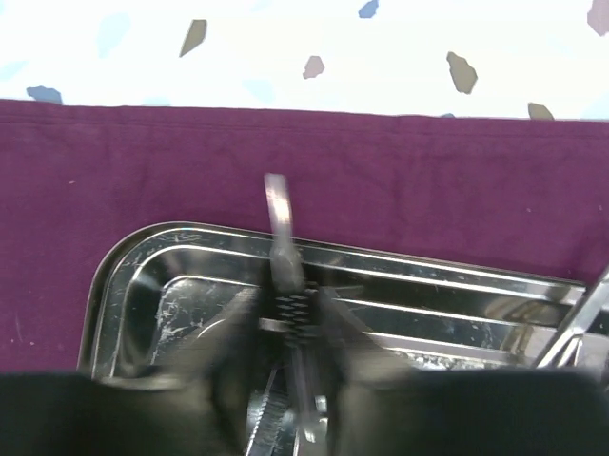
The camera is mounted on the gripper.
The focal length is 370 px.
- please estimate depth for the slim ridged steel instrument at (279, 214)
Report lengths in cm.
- 14.9 centimetres
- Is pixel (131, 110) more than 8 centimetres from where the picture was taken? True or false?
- true
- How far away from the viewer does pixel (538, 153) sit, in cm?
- 15.7 centimetres
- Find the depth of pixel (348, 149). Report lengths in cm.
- 15.3 centimetres
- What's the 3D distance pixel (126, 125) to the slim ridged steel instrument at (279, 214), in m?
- 0.072 metres
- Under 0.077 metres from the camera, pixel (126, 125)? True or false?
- false
